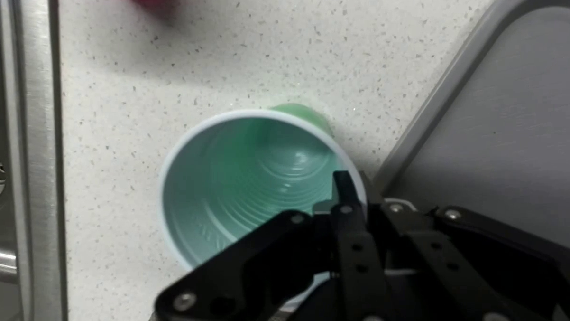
how much farther is the spot at pixel column 521, row 87 compared to the spot at pixel column 466, row 312
Round it. Reply in plain English.
Answer: Depth difference is 16 cm.
Could you estimate how far the spot at pixel column 346, row 207 is from the camera? Round it. Reply in plain English.
Answer: It's 13 cm away.
Is the spot at pixel column 78, row 92 nearer to the camera than the spot at pixel column 566, row 101, or the other way round? Reply in plain English.
Answer: Looks like the spot at pixel column 566, row 101.
what is distance of the spot at pixel column 229, row 316 to the camera
Round it. Reply in plain English.
Answer: About 8 cm.
